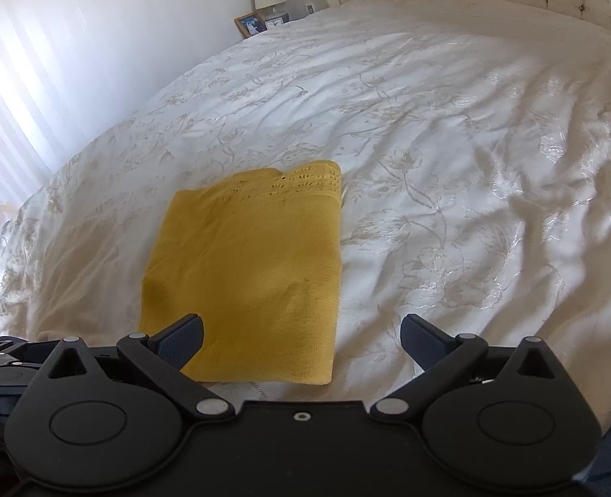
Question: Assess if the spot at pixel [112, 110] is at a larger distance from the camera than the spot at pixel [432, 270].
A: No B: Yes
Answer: B

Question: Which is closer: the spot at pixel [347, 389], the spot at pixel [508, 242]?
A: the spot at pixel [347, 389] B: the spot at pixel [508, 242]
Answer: A

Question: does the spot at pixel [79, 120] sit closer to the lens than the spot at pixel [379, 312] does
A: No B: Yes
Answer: A

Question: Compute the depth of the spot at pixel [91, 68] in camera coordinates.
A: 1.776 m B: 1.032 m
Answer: B

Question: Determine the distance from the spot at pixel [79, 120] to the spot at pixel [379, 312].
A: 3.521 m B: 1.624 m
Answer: B

